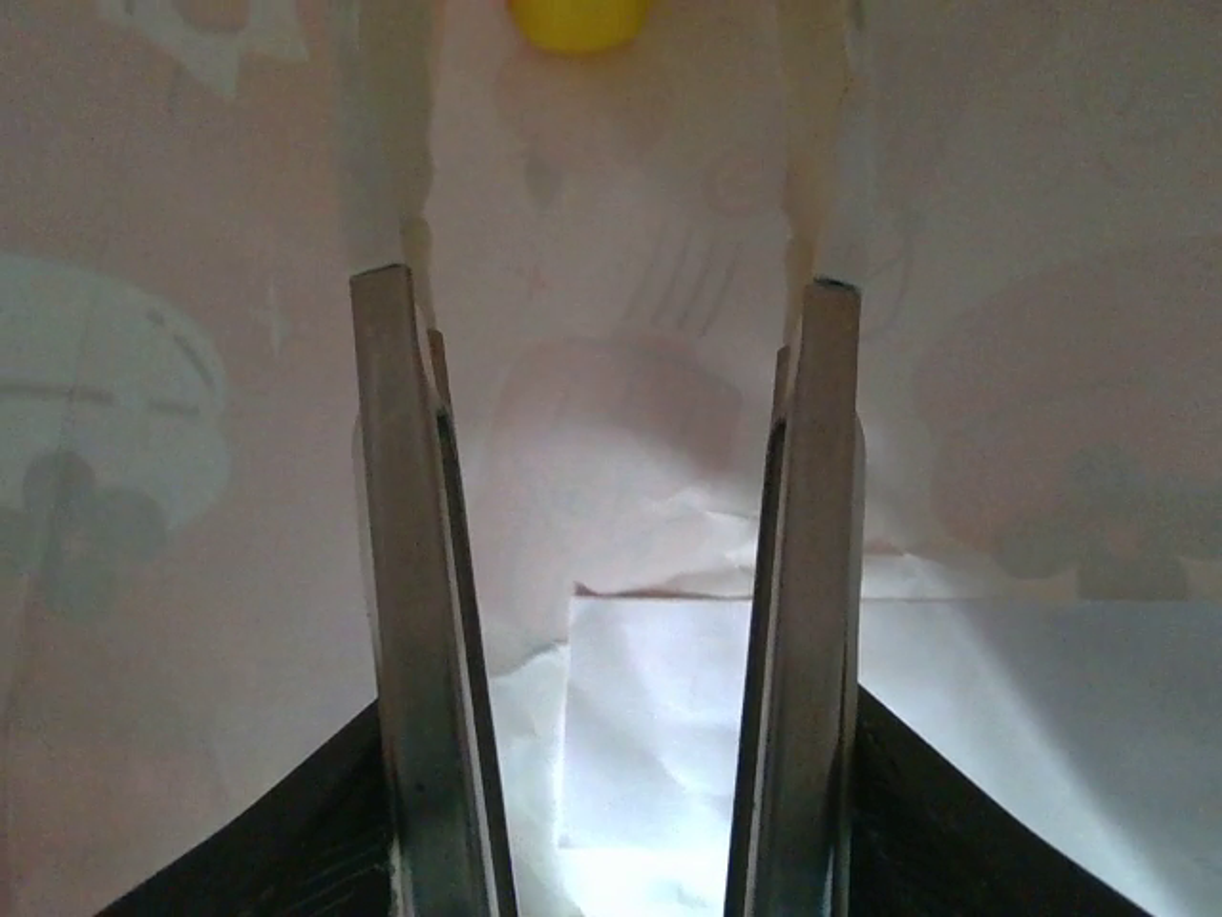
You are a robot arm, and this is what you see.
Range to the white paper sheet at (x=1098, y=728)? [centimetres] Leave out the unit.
15

